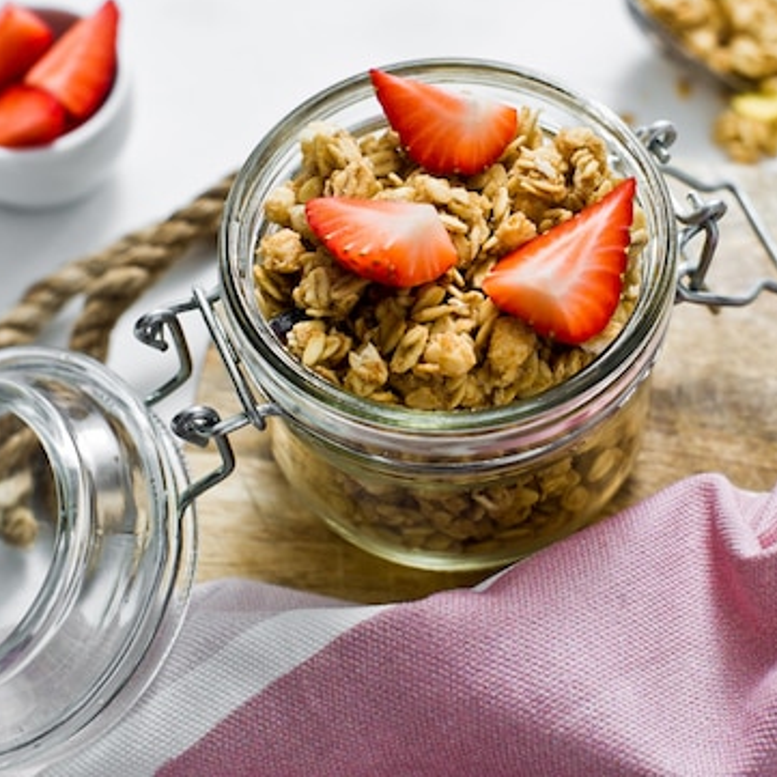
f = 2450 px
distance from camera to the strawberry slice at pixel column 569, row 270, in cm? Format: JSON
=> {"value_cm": 47}
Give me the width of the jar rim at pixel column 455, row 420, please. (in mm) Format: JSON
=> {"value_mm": 90}
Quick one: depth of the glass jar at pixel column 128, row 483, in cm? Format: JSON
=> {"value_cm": 52}
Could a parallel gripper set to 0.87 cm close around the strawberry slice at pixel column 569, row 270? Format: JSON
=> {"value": false}
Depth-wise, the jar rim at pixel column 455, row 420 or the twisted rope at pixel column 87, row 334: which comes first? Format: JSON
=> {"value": "jar rim"}
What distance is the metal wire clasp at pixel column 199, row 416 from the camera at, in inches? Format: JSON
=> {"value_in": 20}
